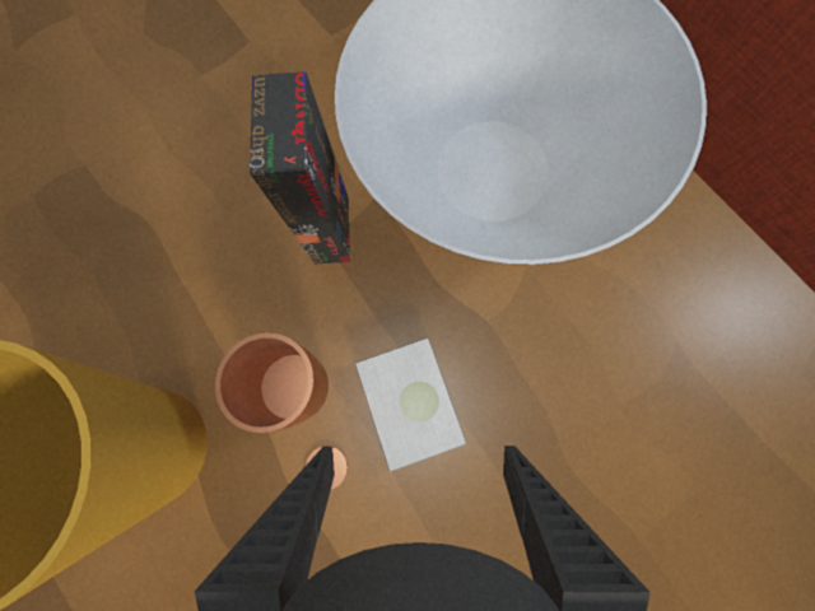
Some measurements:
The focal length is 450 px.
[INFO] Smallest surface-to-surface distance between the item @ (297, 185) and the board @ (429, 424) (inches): 2.4 inches
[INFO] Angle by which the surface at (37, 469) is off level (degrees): 83 deg
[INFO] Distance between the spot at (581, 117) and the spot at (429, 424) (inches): 7.8 inches
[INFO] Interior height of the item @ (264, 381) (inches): 2.0 inches
